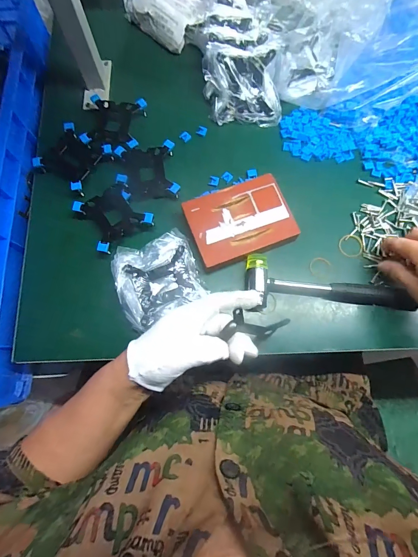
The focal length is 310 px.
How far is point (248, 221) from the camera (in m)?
0.42
